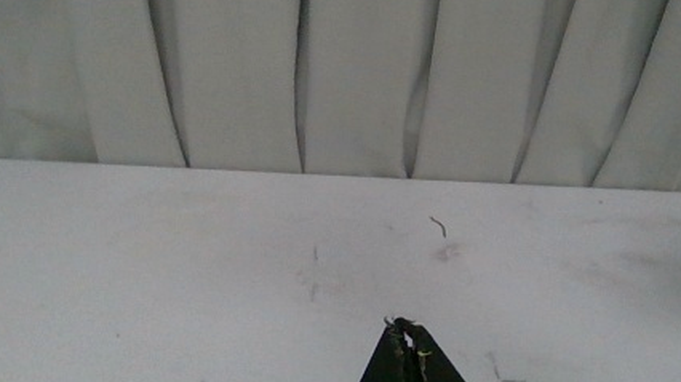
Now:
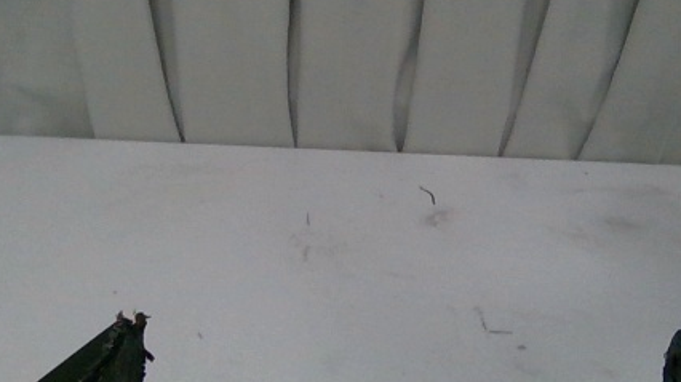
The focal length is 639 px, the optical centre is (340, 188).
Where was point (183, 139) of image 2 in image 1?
[187, 164]
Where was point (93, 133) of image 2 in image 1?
[96, 158]
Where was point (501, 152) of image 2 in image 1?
[513, 179]
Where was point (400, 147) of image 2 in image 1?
[410, 174]
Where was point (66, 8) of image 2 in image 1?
[68, 33]
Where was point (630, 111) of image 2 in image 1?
[648, 139]
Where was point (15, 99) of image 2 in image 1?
[16, 122]
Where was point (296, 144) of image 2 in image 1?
[303, 170]
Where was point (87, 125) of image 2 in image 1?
[90, 149]
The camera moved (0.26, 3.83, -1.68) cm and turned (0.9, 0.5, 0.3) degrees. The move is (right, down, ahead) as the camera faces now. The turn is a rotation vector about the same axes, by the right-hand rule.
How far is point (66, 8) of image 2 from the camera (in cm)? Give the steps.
Same point in image 1: (68, 33)
Lens distortion: small
Corrected for the turn = (68, 33) rotated by (-0.9, -0.5, -0.3) degrees = (62, 44)
Disparity in y = 44 − 8 = 36 px
Pixels from centre = 44 − 188 = -144 px
Depth = (focal length × move down − pixels from centre × move ahead) ÷ disparity = (639 × 3.83 − (-144) × (-1.68)) ÷ 36 = (2447.37 − 241.92) ÷ 36 = 2205.45 ÷ 36 = 61.3 cm
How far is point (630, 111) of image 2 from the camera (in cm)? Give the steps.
Same point in image 1: (648, 139)
Lens distortion: small
Corrected for the turn = (648, 139) rotated by (-0.9, -0.5, -0.3) degrees = (641, 148)
Disparity in y = 148 − 111 = 37 px
Pixels from centre = 148 − 188 = -40 px
Depth = (focal length × move down − pixels from centre × move ahead) ÷ disparity = (639 × 3.83 − (-40) × (-1.68)) ÷ 37 = (2447.37 − 67.2) ÷ 37 = 2380.17 ÷ 37 = 64.3 cm
